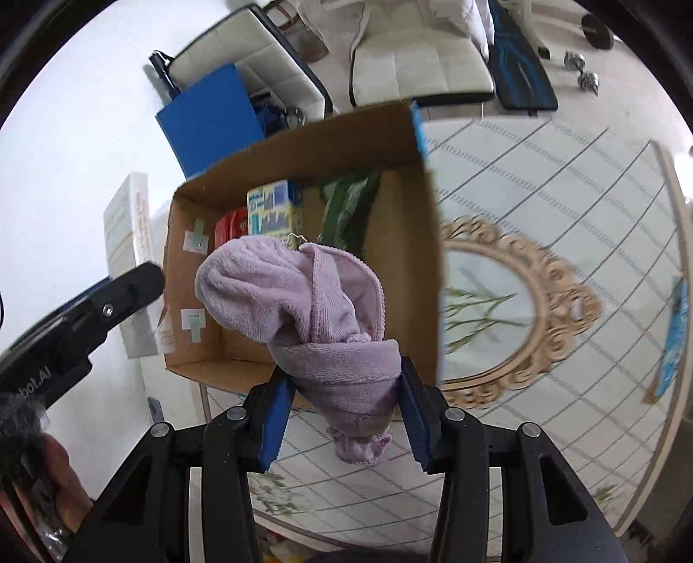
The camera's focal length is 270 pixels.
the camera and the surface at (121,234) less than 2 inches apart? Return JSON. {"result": false}
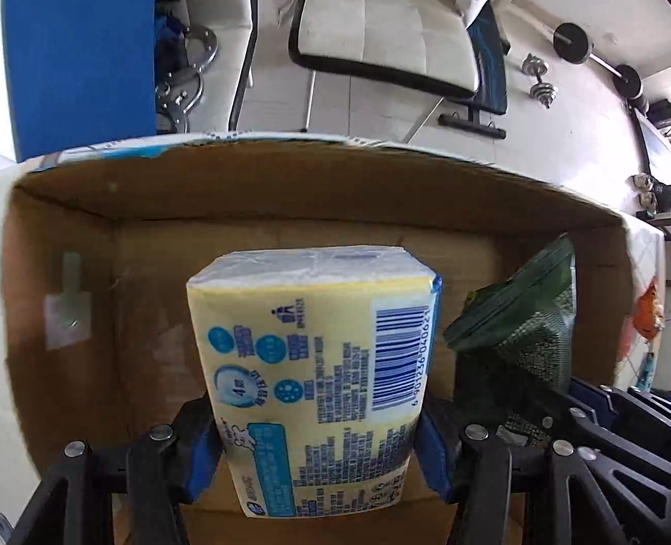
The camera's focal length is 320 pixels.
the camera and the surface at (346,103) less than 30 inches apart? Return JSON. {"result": false}
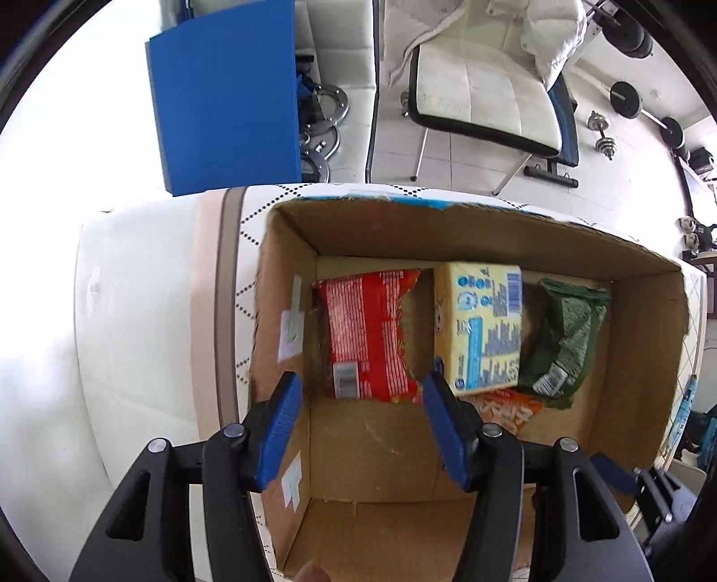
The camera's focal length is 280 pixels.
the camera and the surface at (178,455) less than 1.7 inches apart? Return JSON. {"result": false}
